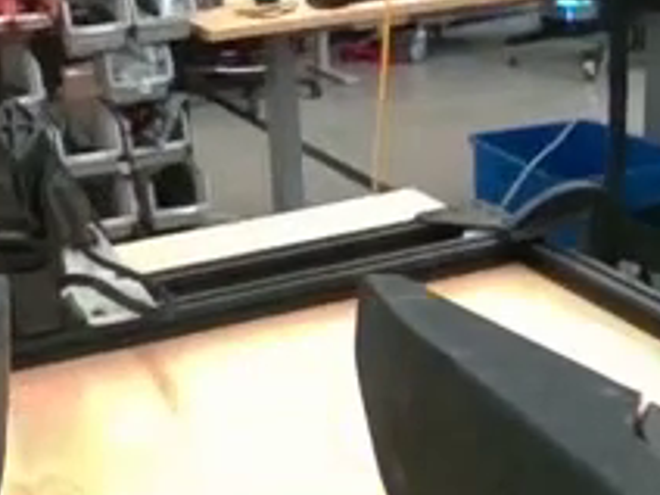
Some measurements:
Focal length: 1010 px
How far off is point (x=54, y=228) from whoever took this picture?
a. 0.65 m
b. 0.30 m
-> a
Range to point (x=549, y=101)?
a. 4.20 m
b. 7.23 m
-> a
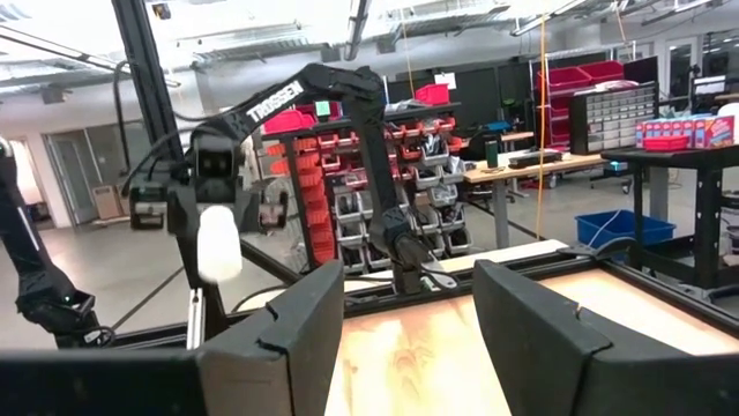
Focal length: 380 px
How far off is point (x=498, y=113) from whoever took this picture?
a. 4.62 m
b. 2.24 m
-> a
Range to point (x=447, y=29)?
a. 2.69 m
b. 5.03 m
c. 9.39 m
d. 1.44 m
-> b
